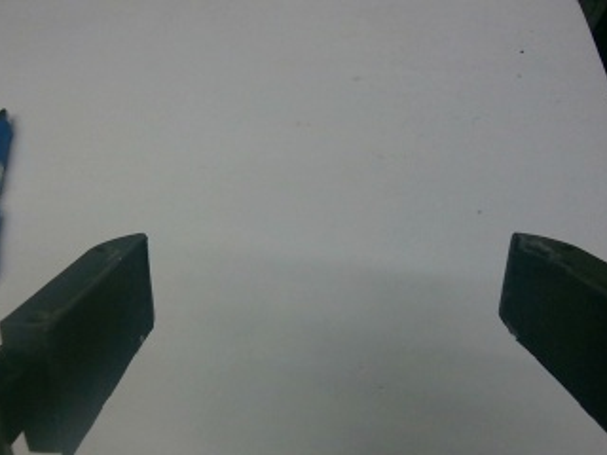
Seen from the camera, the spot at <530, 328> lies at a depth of 89 mm.
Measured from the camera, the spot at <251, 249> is 188 mm away.
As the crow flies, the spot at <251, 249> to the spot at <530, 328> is 123 mm.
